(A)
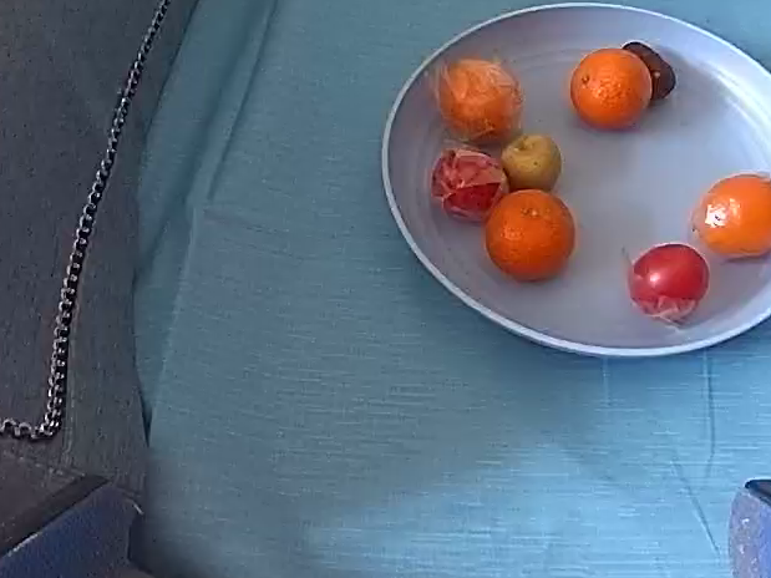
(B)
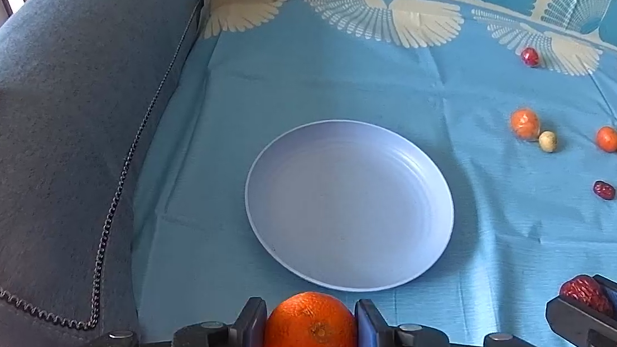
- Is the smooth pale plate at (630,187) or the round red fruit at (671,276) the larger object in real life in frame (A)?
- the smooth pale plate
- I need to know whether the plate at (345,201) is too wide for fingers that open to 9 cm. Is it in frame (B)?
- yep
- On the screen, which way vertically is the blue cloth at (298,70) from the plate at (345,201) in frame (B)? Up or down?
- up
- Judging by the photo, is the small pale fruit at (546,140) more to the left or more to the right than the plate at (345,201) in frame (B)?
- right
